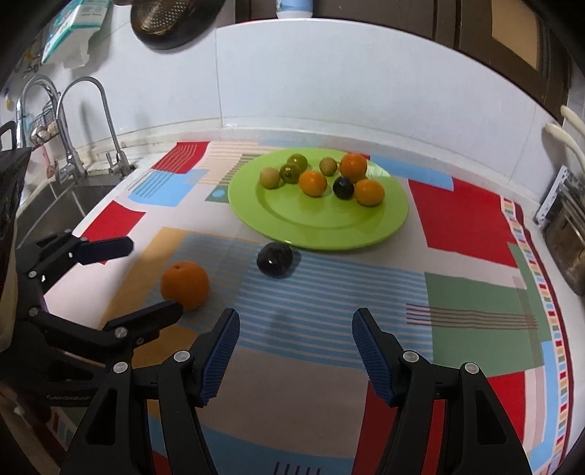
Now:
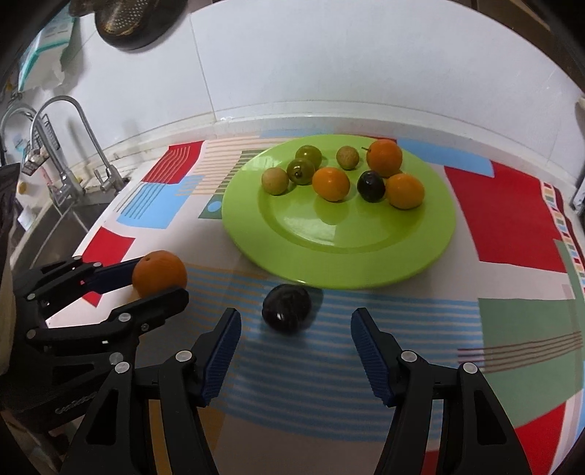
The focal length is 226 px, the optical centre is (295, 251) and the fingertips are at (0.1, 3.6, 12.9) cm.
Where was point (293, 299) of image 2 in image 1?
[281, 251]
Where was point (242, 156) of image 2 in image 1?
[242, 158]
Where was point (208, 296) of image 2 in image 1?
[209, 259]
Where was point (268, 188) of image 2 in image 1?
[265, 182]
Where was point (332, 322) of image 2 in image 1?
[308, 275]
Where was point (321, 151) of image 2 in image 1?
[308, 160]
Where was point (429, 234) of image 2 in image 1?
[384, 222]
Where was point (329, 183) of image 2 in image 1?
[312, 182]
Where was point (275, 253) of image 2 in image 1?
[268, 227]
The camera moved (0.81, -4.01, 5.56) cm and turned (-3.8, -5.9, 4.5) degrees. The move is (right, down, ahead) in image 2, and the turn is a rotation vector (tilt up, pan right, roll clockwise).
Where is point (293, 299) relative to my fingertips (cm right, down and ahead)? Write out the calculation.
Same point in image 1: (281, 251)
Lens distortion: small
With the camera's turn undone = (281, 251) rotated by (3.8, 5.9, -4.5) degrees = (304, 236)
Disparity in y = 236 − 299 = -63 px
Pixels from centre = 236 − 251 = -15 px
Depth = (focal length × move down − pixels from centre × move ahead) / disparity = (226 × (-4.01) − (-15) × 5.56) / (-63) = (-906.26 − (-83.4)) / (-63) = -822.86 / (-63) = 13.1 cm
Right of the camera = (x − centre x) × depth / focal length = (293 − 295) × 13.1 / 226 = -0.1 cm
Down from the camera = (y − centre y) × depth / focal length = (299 − 251) × 13.1 / 226 = 2.8 cm
From the fingertips = (right, down, depth) − fingertips = (-0.1, 2.8, 13.1) − (0.1, 3.6, 12.9) = (-0.2, -0.8, 0.2) cm
Would the fingertips close on that exact spot? yes
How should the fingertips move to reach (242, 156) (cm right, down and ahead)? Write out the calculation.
Same point in image 1: (242, 158)
Lens distortion: too large to triangulate
Depth by eye ≈ 28.8 cm
Right of the camera ≈ -7.4 cm
Down from the camera ≈ -13.3 cm
From the fingertips = (right, down, depth) − fingertips = (-7.4, -13.3, 28.8) − (0.1, 3.6, 12.9) = (-7.5, -16.9, 15.9) cm
Would the fingertips close on that exact spot? no
